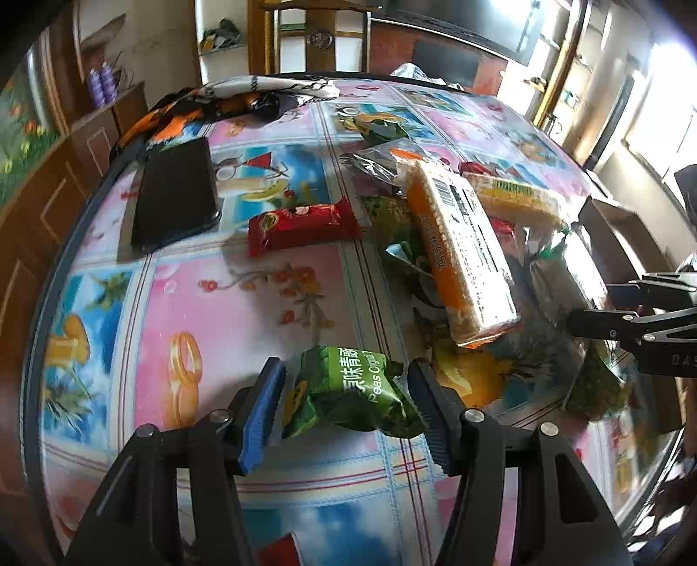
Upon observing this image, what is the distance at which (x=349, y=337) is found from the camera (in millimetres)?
139

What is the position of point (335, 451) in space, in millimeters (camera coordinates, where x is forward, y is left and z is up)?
(107, 6, -72)

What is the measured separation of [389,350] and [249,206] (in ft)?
0.474

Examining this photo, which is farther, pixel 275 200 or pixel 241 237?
pixel 275 200

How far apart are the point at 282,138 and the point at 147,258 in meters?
0.185

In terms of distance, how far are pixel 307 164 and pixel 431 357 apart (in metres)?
0.191

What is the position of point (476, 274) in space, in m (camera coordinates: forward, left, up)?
(0.123, -0.065, 0.010)

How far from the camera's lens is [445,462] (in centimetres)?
6.4

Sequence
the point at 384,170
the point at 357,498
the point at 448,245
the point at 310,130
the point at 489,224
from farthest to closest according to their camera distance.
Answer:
the point at 310,130 → the point at 384,170 → the point at 489,224 → the point at 448,245 → the point at 357,498

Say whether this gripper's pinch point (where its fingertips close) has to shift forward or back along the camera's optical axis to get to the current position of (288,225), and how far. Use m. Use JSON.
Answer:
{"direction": "forward", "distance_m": 0.025}

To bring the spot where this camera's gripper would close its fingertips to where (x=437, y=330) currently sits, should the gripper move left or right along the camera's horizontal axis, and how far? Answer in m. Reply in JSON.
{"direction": "right", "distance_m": 0.051}

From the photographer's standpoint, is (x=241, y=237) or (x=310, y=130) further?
(x=310, y=130)

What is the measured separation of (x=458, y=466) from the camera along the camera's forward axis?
59 mm

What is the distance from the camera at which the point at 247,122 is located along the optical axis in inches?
10.74

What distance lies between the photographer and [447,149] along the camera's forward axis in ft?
0.876

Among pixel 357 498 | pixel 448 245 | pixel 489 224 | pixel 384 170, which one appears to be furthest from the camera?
pixel 384 170

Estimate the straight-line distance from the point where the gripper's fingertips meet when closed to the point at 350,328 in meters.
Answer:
0.019

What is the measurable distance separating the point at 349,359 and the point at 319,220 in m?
0.095

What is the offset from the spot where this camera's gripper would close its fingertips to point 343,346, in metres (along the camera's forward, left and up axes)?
(0.005, 0.002, 0.007)

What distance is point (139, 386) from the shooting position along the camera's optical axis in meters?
0.109

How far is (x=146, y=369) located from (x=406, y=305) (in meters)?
0.156

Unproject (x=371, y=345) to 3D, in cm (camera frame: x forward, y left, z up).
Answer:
(13.7, -1.3, -2.7)

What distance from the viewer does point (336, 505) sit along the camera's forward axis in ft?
0.305

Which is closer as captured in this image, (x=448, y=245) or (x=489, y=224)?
(x=448, y=245)

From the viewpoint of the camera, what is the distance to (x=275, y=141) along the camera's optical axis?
24.3 centimetres

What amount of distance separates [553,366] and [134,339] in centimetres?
26.8

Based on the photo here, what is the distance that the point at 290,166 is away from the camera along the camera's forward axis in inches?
8.53
